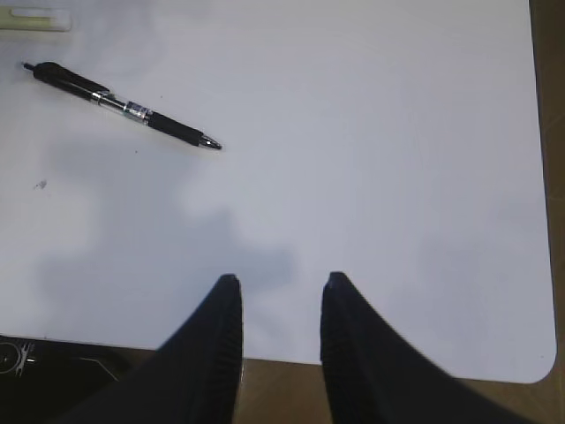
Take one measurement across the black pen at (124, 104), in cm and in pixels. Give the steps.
Physical size ≈ 14.9 cm
Edges: (26, 63), (220, 145)
Apparent size = √((220 − 26)² + (145 − 63)²) = 211 px
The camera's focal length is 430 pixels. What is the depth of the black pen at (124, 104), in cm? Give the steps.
Distance = focal length × physical size / apparent size = 430 × 14.9 / 211 = 30.4 cm
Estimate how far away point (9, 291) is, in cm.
27.3
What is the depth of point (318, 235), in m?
0.32
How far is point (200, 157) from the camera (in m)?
0.32
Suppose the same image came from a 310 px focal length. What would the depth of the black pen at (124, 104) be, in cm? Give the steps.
Distance = focal length × physical size / apparent size = 310 × 14.9 / 211 = 21.9 cm
